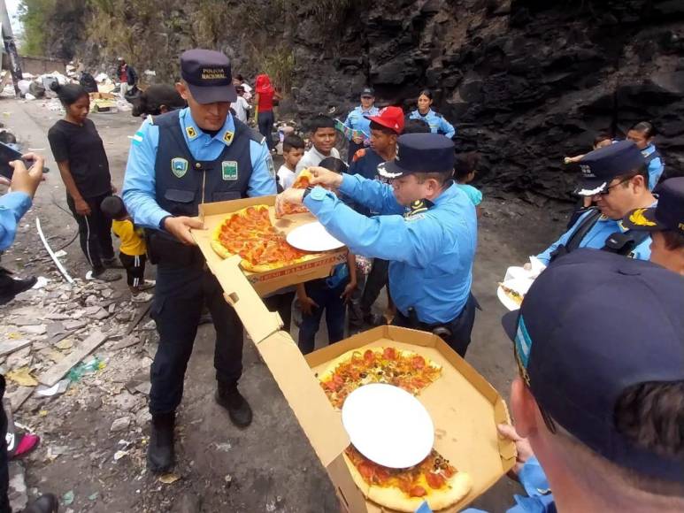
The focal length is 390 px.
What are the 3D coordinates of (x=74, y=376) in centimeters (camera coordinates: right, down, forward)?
(-254, 114, 369)

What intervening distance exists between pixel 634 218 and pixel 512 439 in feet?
5.66

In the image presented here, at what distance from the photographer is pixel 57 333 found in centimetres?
418

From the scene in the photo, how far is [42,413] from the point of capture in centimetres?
330

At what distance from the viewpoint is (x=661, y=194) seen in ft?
7.29

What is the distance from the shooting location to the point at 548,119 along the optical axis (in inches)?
326

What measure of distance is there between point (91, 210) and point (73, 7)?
39.2 metres

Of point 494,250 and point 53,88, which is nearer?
point 53,88

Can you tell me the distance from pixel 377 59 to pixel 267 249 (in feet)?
35.9

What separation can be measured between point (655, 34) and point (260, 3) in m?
14.9

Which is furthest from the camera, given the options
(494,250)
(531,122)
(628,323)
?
(531,122)

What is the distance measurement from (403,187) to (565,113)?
7.53 m

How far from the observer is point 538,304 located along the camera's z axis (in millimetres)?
806

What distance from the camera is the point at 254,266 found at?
2127mm

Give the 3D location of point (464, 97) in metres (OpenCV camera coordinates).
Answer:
(2.99, -3.86, 9.44)

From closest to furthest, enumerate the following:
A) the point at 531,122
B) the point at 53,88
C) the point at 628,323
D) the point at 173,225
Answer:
the point at 628,323, the point at 173,225, the point at 53,88, the point at 531,122

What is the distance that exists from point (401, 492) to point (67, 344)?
4.04 metres

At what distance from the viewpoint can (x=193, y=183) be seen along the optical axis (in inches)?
105

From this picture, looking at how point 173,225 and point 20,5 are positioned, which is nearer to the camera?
point 173,225

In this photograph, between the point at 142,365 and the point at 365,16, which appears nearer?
the point at 142,365

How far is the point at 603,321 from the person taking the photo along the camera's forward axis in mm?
700

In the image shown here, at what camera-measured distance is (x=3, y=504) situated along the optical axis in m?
2.23

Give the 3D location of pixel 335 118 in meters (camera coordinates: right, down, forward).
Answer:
(-0.21, -4.65, 13.06)
